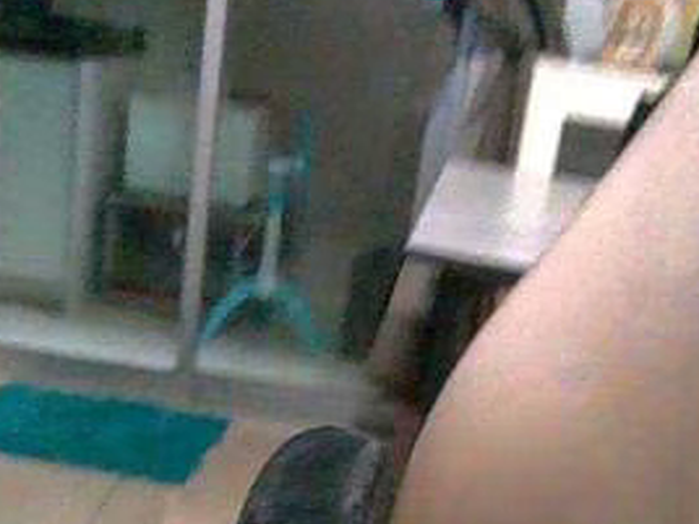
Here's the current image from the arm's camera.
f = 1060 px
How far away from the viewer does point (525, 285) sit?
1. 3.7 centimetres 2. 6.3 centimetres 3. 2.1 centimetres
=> 2
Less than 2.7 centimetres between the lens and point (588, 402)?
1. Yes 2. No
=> 2
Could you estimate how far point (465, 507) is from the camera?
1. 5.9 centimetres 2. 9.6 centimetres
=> 1
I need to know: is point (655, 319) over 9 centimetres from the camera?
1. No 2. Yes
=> 1
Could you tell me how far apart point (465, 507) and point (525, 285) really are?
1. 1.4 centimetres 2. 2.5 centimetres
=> 1
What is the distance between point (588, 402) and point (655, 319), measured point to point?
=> 0.6 centimetres
